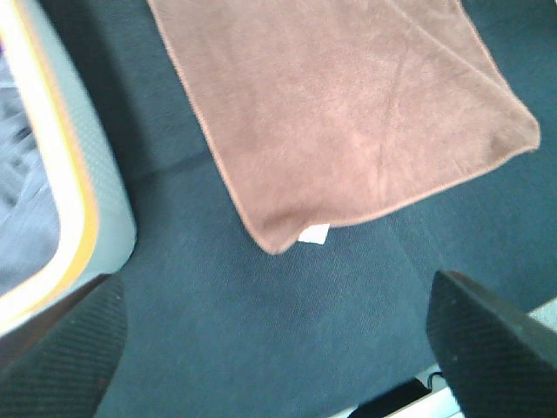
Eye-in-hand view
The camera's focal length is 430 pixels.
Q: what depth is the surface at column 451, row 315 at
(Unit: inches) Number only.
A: 4.3
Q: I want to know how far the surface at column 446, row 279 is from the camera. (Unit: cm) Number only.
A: 11.1
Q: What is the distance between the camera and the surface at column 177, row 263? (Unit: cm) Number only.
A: 42.4
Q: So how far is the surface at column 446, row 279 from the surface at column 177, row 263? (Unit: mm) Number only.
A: 347
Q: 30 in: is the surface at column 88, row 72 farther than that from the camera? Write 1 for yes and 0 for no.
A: 0
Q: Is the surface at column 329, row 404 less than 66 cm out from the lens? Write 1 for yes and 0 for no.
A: 1
